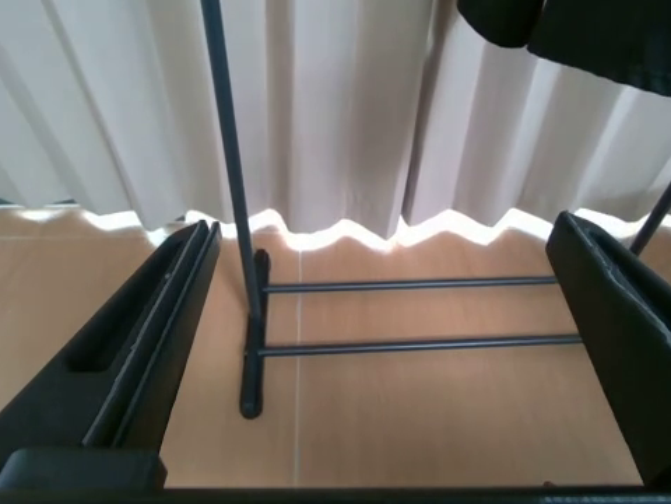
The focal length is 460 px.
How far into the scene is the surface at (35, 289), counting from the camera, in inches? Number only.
42.3

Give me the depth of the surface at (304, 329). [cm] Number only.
98.5

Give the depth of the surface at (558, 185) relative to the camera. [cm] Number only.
110.8

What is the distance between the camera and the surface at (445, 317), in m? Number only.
1.009

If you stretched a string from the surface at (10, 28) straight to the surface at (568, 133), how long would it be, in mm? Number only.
1157

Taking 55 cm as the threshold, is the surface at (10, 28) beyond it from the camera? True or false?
True.

